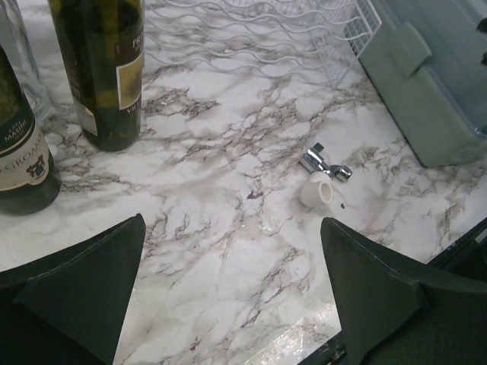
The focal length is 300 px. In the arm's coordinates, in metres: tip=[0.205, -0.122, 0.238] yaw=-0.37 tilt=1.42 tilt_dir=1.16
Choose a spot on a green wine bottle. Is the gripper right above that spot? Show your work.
Green wine bottle: at (100, 34)
Going straight down, the gripper lands at: (180, 301)
Offset right in the image ≈ -0.109 m
Offset up in the image ≈ 0.178 m
Image right, in the arm's axes = (cos(yaw), sin(yaw)) = (cos(-0.37), sin(-0.37)) = (0.932, -0.362)
Image up, in the arm's axes = (-sin(yaw), cos(yaw)) = (0.362, 0.932)
Move = offset right * image right + offset up * image up = -0.109 * (0.932, -0.362) + 0.178 * (0.362, 0.932) = (-0.037, 0.205) m
Goal = tip + move = (0.205, -0.122) + (-0.037, 0.205) = (0.168, 0.083) m
Length of the move = sqrt((-0.037)^2 + 0.205^2) = 0.208 m
Lined up (within 0.02 m)? 0.208 >= 0.02, so no
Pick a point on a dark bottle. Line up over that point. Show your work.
Dark bottle: at (29, 174)
Going straight down, the gripper lands at: (180, 301)
Offset right in the image ≈ -0.159 m
Offset up in the image ≈ 0.089 m
Image right, in the arm's axes = (cos(yaw), sin(yaw)) = (cos(-0.37), sin(-0.37)) = (0.932, -0.362)
Image up, in the arm's axes = (-sin(yaw), cos(yaw)) = (0.362, 0.932)
Move = offset right * image right + offset up * image up = -0.159 * (0.932, -0.362) + 0.089 * (0.362, 0.932) = (-0.116, 0.141) m
Goal = tip + move = (0.205, -0.122) + (-0.116, 0.141) = (0.089, 0.019) m
Length of the move = sqrt((-0.116)^2 + 0.141^2) = 0.183 m
Already lined up (within 0.02 m)? 0.183 >= 0.02, so no
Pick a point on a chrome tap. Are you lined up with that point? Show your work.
Chrome tap: at (312, 160)
Going straight down, the gripper lands at: (180, 301)
Offset right in the image ≈ 0.176 m
Offset up in the image ≈ 0.213 m
Image right, in the arm's axes = (cos(yaw), sin(yaw)) = (cos(-0.37), sin(-0.37)) = (0.932, -0.362)
Image up, in the arm's axes = (-sin(yaw), cos(yaw)) = (0.362, 0.932)
Move = offset right * image right + offset up * image up = 0.176 * (0.932, -0.362) + 0.213 * (0.362, 0.932) = (0.241, 0.135) m
Goal = tip + move = (0.205, -0.122) + (0.241, 0.135) = (0.446, 0.013) m
Length of the move = sqrt(0.241^2 + 0.135^2) = 0.276 m
Lined up (within 0.02 m)? 0.276 >= 0.02, so no
